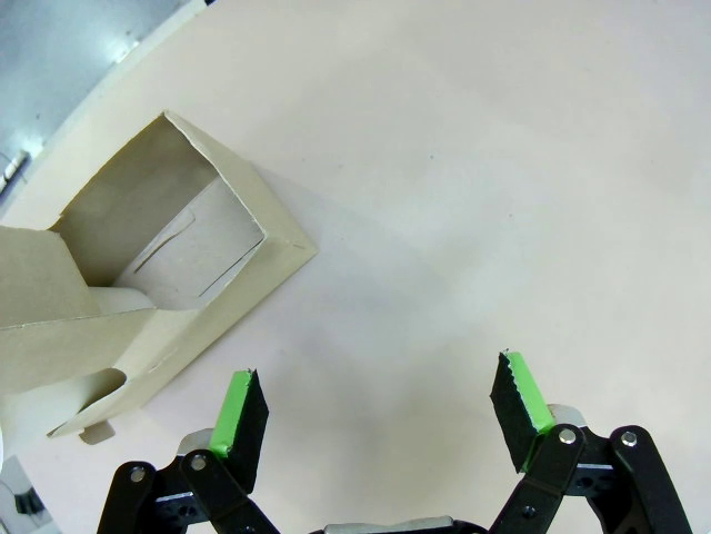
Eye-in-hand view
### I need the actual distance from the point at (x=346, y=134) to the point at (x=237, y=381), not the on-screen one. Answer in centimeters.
approximately 17.6 centimeters

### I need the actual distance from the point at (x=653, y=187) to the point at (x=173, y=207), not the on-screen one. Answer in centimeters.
approximately 32.2 centimeters

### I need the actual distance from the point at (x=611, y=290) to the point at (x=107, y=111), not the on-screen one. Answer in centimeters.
approximately 40.1 centimeters

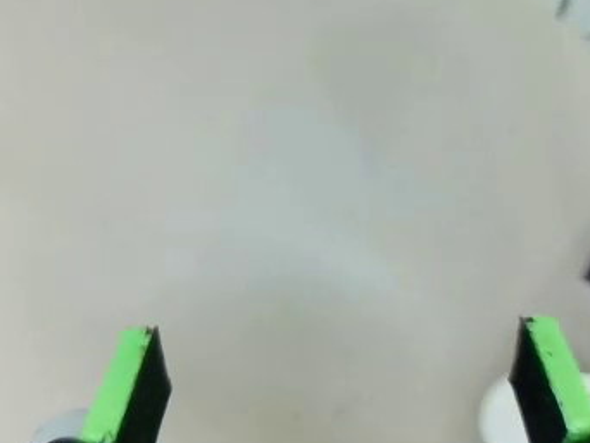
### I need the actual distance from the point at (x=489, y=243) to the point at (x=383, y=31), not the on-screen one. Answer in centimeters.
approximately 15.3 centimeters

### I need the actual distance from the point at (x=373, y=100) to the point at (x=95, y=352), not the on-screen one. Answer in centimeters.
approximately 23.1 centimeters

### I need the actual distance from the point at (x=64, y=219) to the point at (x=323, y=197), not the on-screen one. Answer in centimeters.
approximately 15.8 centimeters

